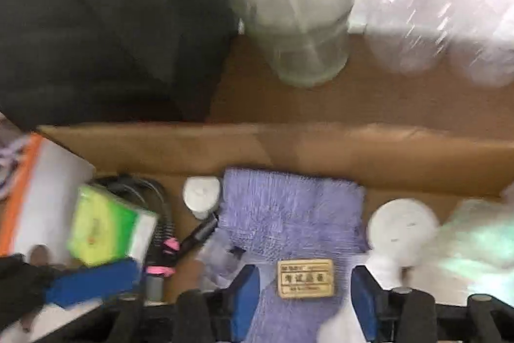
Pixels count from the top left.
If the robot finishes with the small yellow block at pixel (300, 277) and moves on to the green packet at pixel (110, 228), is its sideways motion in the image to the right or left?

Left

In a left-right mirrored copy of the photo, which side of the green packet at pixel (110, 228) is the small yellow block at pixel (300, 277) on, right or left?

Left

